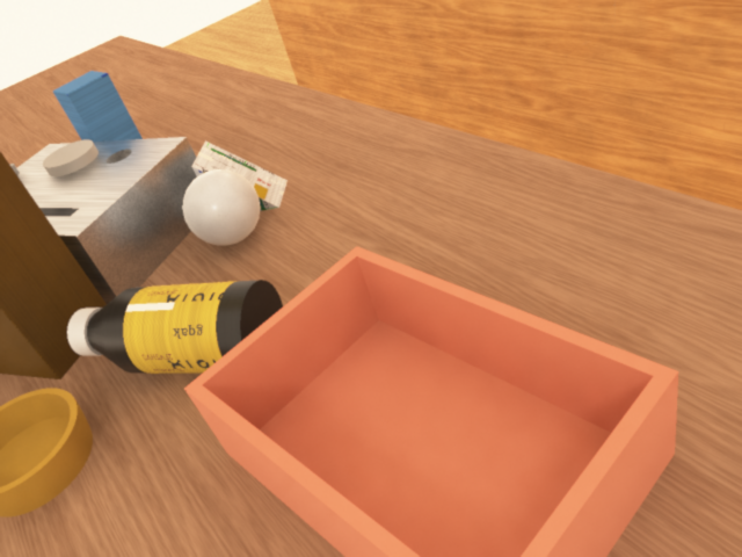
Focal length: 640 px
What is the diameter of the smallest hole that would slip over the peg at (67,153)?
4.4cm
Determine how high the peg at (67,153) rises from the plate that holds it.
0.9cm
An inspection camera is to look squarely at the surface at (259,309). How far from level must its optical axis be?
0 deg
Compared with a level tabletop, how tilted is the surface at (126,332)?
49 deg
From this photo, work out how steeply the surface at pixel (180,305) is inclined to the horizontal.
16 deg
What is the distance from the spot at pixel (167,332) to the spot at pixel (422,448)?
15.6cm
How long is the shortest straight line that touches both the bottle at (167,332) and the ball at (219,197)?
7.3cm
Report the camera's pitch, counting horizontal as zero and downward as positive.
37 deg
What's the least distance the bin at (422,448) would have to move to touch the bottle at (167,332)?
1.5cm
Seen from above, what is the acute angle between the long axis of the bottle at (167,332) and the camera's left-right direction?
13 deg
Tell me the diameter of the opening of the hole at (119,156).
2.2cm
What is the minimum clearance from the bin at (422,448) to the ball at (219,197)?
13.9cm
